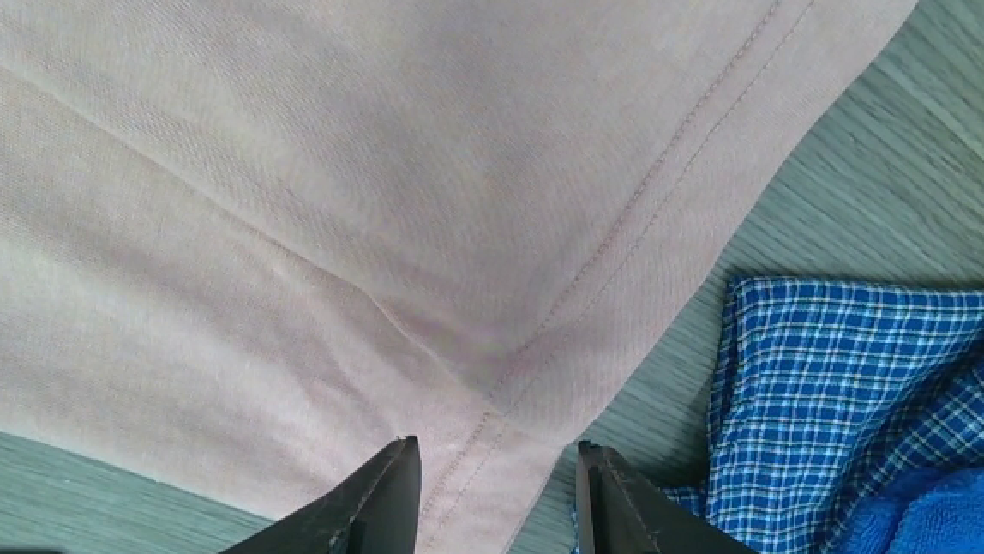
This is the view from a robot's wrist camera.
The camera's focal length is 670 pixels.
Compared with the jaws, the blue checked cloth at x=851, y=386 is off to the right.
The pink fabric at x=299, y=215 is located 7 cm from the end effector's fingertips.
In the pointing direction, the distance still to close between the jaws and the blue checked cloth at x=851, y=386 is 4 cm.
